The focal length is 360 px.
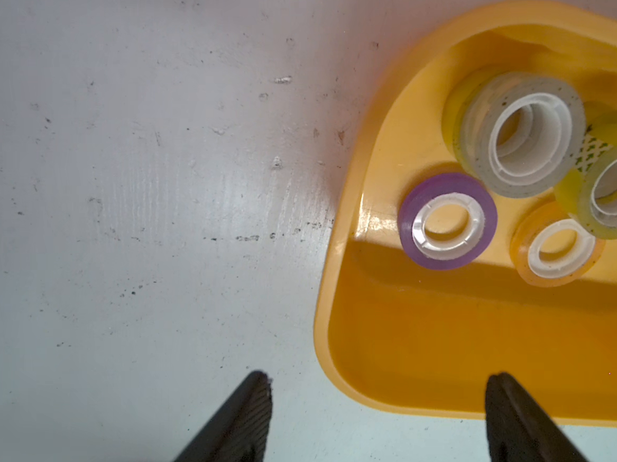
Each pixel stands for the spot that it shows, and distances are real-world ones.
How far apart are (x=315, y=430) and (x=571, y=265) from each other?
8.46 inches

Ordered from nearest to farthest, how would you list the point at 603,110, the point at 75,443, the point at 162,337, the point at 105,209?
the point at 603,110 < the point at 105,209 < the point at 162,337 < the point at 75,443

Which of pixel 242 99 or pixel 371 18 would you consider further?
pixel 242 99

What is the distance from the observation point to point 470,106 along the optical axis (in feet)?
0.441

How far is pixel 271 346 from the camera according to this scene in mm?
243

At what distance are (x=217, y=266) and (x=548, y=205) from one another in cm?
18.6

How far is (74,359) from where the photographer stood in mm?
252

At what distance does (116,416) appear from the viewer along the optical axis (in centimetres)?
28.0

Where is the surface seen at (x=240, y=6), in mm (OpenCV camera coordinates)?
(-27, -86, 144)

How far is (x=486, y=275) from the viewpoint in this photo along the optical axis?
20.5 cm

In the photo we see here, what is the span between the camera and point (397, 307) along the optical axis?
0.671 feet

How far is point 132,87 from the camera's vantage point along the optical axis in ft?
0.540

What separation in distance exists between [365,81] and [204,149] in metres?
0.082

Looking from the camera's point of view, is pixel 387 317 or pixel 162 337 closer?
pixel 387 317

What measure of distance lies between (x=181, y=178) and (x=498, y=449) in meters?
0.164

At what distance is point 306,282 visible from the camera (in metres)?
0.216

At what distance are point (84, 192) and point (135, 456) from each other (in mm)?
205

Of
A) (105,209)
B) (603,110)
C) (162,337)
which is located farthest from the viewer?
(162,337)

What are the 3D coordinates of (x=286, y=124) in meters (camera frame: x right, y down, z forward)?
(-0.010, -0.048, 0.168)

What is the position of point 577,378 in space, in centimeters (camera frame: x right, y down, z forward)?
(15.4, 8.0, 18.7)

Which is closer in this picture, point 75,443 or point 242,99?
point 242,99

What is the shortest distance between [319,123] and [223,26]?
0.177ft

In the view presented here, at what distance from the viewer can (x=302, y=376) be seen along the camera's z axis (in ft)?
0.843
